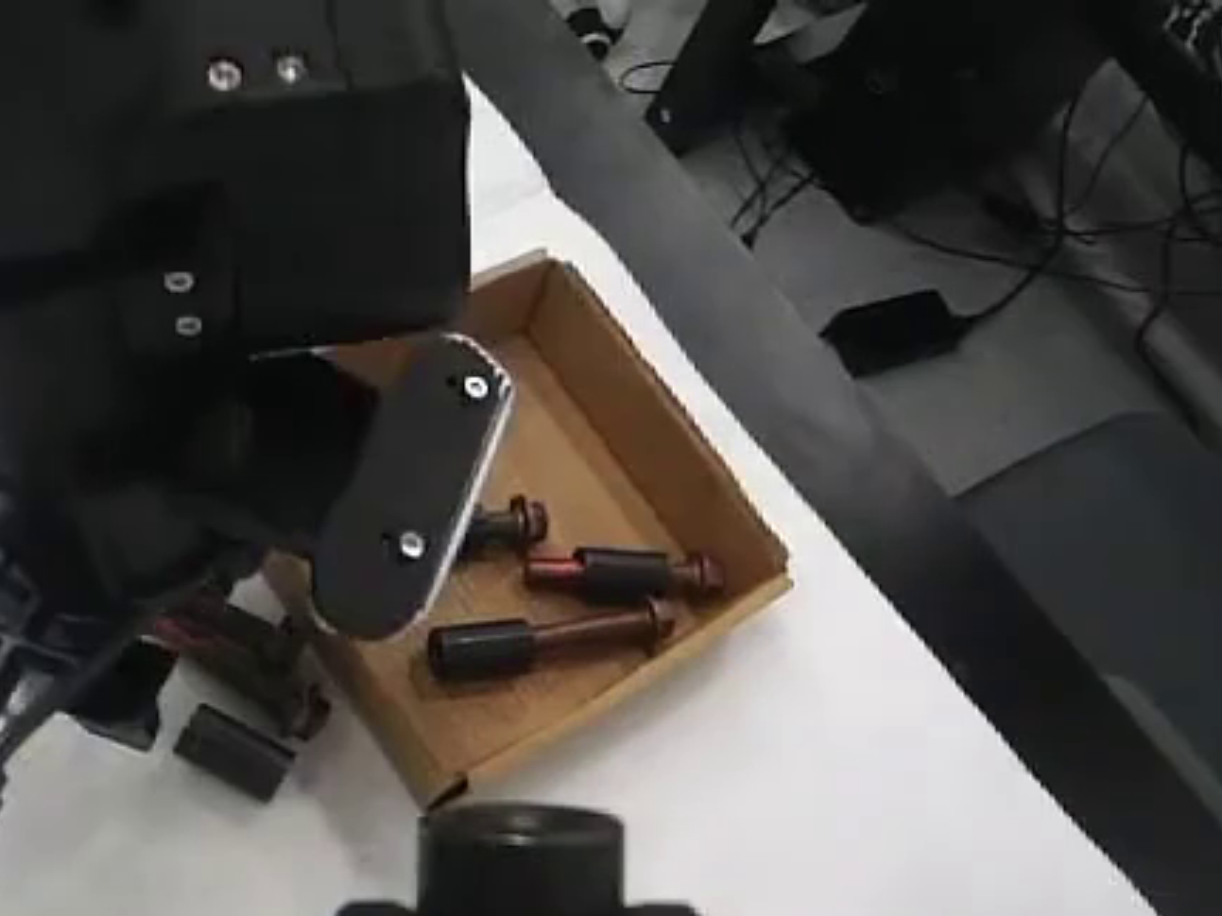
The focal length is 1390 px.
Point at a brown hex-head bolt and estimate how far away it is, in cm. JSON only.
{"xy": [596, 574], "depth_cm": 49.1}
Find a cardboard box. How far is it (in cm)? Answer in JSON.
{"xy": [596, 446], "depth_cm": 53.1}
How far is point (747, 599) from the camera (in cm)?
48.1
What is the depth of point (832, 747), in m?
0.515
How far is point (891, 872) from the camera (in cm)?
50.2
